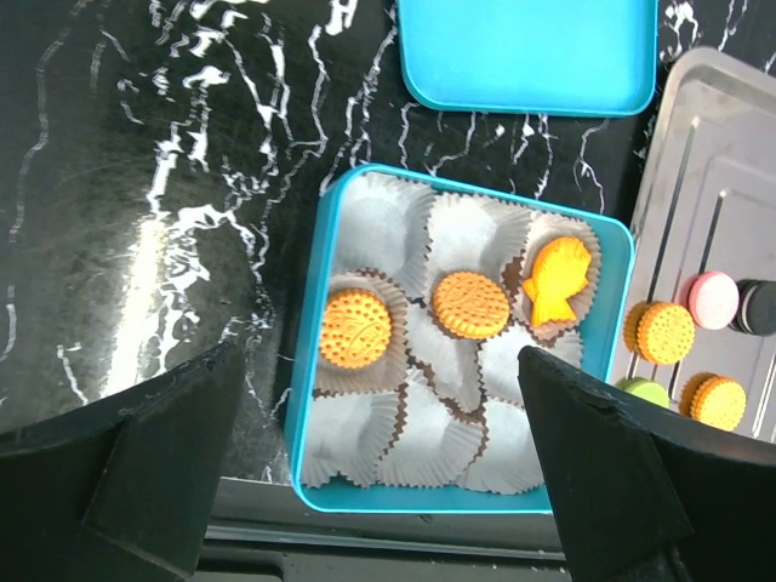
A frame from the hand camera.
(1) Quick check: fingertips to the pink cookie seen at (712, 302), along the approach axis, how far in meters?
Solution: 0.154 meters.
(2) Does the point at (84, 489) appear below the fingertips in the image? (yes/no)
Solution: Yes.
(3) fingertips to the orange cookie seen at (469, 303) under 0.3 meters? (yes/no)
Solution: Yes.
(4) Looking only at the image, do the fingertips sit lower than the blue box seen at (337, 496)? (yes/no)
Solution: No.
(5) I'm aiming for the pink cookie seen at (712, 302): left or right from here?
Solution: Right.
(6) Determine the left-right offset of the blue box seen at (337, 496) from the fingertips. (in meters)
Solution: 0.027 meters to the left.
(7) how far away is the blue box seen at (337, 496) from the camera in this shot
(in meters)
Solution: 0.263 meters.
